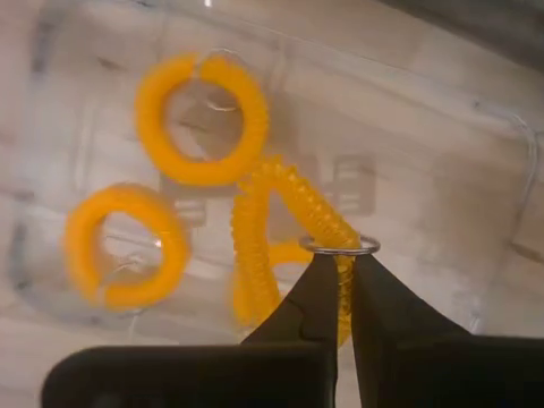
From the viewpoint of this photo, point x=339, y=61 is 156 mm away.
From the lens, point x=536, y=57 is about 156 mm away.
Point x=70, y=309 appears at a camera distance of 177 mm.
Straight-line distance, point x=500, y=78 to point x=209, y=33: 131 mm.
